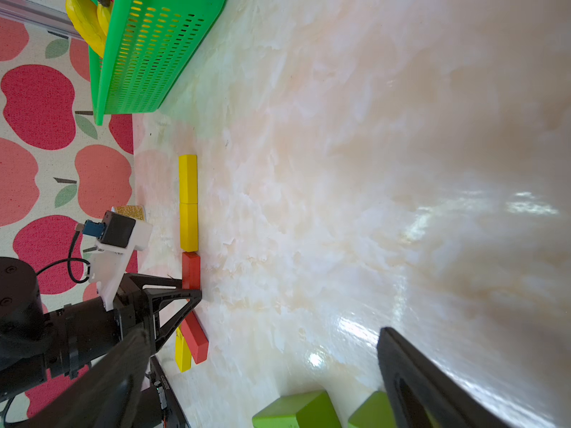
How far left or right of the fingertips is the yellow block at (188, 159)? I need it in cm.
9.4 cm to the left
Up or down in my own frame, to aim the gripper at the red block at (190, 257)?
down
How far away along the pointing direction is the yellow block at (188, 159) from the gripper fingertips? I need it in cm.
24.4 cm
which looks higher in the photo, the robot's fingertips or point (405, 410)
the robot's fingertips
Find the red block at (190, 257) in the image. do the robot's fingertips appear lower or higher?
lower
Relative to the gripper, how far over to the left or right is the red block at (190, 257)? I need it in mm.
92 mm to the left
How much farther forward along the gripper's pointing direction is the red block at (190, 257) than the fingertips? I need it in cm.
19.6 cm
